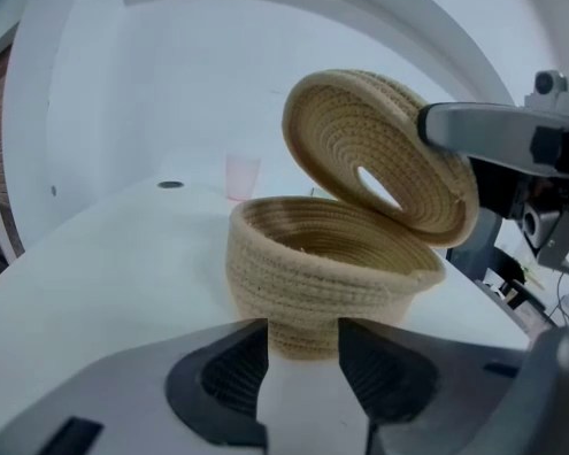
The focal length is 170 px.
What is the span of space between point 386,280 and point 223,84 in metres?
0.561

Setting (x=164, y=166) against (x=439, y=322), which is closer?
(x=439, y=322)

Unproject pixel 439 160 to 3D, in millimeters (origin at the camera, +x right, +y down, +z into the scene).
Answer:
(86, -39, 71)

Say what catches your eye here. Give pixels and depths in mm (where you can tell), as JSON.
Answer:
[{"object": "woven basket box", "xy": [324, 271], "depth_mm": 84}, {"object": "woven lid", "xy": [336, 133]}]

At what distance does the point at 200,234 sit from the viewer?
24.8 cm

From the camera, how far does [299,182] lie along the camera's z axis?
53.9 centimetres

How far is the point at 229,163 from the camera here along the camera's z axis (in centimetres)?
35.5

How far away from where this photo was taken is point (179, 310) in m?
0.134

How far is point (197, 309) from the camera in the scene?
140mm

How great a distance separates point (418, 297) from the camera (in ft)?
0.657

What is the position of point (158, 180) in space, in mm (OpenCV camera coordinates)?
(-352, -128, 425)

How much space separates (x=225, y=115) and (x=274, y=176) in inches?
8.81

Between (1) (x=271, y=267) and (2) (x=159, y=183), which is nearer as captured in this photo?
(1) (x=271, y=267)

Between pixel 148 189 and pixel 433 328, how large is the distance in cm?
59.5

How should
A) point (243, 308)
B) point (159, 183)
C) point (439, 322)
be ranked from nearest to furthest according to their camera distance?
point (243, 308) → point (439, 322) → point (159, 183)

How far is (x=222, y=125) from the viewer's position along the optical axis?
1.435ft

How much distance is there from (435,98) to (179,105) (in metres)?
0.861

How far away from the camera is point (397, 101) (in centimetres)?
6.9
